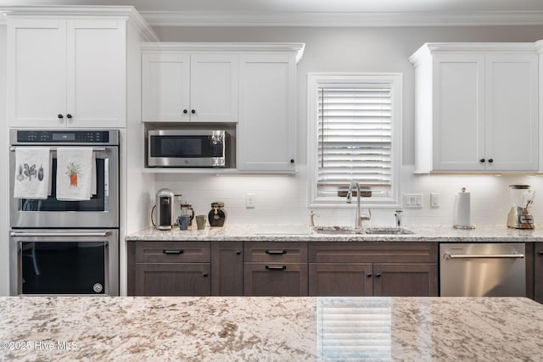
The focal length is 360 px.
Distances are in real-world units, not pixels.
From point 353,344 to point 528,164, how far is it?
2.77m

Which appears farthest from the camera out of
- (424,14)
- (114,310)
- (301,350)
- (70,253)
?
(424,14)

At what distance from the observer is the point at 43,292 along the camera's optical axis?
8.39ft

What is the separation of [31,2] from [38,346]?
3.18 metres

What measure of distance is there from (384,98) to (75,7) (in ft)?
8.32

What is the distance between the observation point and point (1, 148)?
3.15 metres

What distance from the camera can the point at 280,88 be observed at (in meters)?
2.88

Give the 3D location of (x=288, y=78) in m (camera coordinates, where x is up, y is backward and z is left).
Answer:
(0.82, -2.87, -0.14)

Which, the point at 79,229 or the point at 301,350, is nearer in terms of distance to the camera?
the point at 301,350

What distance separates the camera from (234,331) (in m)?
0.93

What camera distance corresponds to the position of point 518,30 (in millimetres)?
3221

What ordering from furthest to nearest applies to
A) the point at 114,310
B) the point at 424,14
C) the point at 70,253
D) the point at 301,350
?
the point at 424,14, the point at 70,253, the point at 114,310, the point at 301,350

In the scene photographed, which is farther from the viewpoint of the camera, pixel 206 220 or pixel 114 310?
pixel 206 220

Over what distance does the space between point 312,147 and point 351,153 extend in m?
0.36

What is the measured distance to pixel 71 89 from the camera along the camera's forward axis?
2.58m

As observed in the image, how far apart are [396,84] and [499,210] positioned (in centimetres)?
145

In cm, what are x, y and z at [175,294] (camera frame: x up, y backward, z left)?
(-83, -261, 70)

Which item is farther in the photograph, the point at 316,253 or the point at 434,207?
the point at 434,207

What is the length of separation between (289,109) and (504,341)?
7.44 ft

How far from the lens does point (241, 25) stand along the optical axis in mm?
3234

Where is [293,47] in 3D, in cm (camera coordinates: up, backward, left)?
(106, -285, -17)

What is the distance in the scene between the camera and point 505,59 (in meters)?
2.85

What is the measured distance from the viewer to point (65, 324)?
956 millimetres
